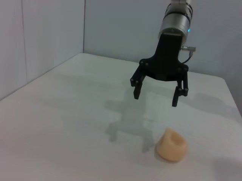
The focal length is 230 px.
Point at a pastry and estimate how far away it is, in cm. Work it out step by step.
Location: (172, 145)
Opposite edges: (165, 159), (180, 135)
Apparent size = √((180 - 165)² + (159 - 135)²) = 28 px
Real size ≈ 5.4 cm
Depth = focal length · real size / apparent size = 230 · 5.4 / 28 = 44.4 cm
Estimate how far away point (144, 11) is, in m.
0.86
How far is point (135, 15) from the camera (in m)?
0.87
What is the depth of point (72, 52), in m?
0.88
